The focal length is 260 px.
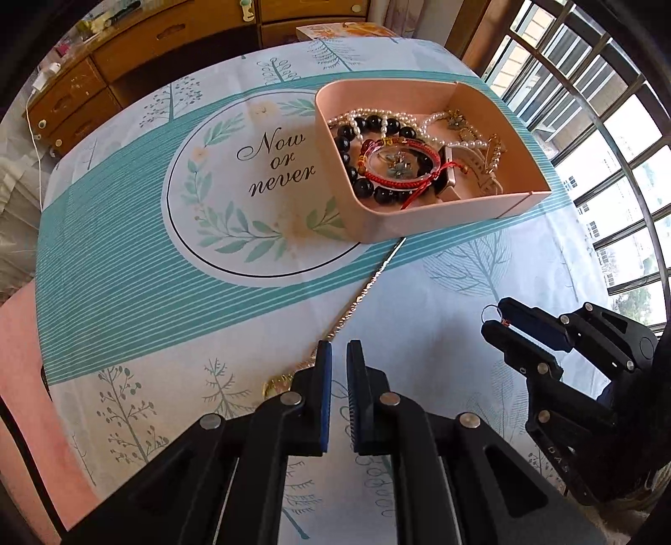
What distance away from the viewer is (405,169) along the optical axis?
0.587 feet

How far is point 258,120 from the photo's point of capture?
0.198 meters

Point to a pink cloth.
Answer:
(29, 377)

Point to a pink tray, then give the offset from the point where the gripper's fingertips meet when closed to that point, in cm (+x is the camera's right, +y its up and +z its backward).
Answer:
(420,222), offset (5.6, 7.5, -2.8)

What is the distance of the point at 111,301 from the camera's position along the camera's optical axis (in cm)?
15.6

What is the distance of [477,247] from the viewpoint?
18.6cm

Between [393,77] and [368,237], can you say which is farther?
[393,77]

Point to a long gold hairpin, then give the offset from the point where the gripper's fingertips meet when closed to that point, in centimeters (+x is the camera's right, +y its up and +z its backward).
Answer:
[369, 286], offset (2.4, 3.3, -4.2)

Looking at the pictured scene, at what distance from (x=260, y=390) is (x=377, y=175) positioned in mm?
167

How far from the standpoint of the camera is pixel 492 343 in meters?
0.137

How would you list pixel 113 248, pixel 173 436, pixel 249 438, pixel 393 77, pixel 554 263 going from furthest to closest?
pixel 393 77, pixel 554 263, pixel 113 248, pixel 173 436, pixel 249 438

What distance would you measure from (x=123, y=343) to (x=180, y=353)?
0.060m

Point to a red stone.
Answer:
[505, 323]

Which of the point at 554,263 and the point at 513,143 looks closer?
the point at 513,143

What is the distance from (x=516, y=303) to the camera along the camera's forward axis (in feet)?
0.449

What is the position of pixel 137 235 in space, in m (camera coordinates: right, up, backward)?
(-0.166, 0.041, -0.169)

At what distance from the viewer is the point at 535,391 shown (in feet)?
0.322

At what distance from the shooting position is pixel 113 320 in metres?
0.153

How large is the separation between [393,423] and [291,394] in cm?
3.5

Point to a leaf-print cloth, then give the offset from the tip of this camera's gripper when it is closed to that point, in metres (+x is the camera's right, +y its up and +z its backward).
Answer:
[146,252], offset (-0.151, 0.060, -0.036)

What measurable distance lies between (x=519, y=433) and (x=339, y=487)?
0.533 ft

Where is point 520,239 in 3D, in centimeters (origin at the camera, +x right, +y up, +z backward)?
(17.3, 4.2, -19.2)
